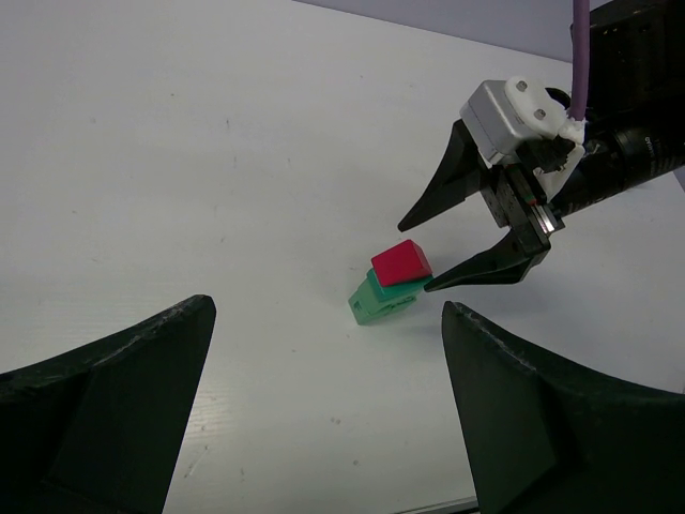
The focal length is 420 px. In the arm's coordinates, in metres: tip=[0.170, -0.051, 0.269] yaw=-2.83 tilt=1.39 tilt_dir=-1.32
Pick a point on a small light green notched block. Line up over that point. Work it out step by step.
Small light green notched block: at (375, 300)
Going straight down, the gripper lands at: (238, 413)
Offset right in the image: about 0.107 m
Offset up in the image: about 0.099 m
Image right, in the arm's axes = (cos(yaw), sin(yaw)) = (cos(-2.83), sin(-2.83)) = (-0.952, -0.307)
Image up, in the arm's axes = (-sin(yaw), cos(yaw)) = (0.307, -0.952)
Move = offset right * image right + offset up * image up = 0.107 * (-0.952, -0.307) + 0.099 * (0.307, -0.952) = (-0.071, -0.127) m
Target = tip + move = (0.170, -0.051) + (-0.071, -0.127) = (0.099, -0.178) m
Distance to move = sqrt((-0.071)^2 + (-0.127)^2) = 0.145 m
Lined up before moving (within 0.02 m)? 0.145 >= 0.02, so no
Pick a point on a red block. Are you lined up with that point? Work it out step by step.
Red block: at (402, 262)
Going straight down, the gripper lands at: (238, 413)
Offset right in the image: about 0.115 m
Offset up in the image: about 0.119 m
Image right, in the arm's axes = (cos(yaw), sin(yaw)) = (cos(-2.83), sin(-2.83)) = (-0.952, -0.307)
Image up, in the arm's axes = (-sin(yaw), cos(yaw)) = (0.307, -0.952)
Move = offset right * image right + offset up * image up = 0.115 * (-0.952, -0.307) + 0.119 * (0.307, -0.952) = (-0.073, -0.149) m
Target = tip + move = (0.170, -0.051) + (-0.073, -0.149) = (0.097, -0.200) m
Distance to move = sqrt((-0.073)^2 + (-0.149)^2) = 0.166 m
Lined up (within 0.02 m)? 0.166 >= 0.02, so no
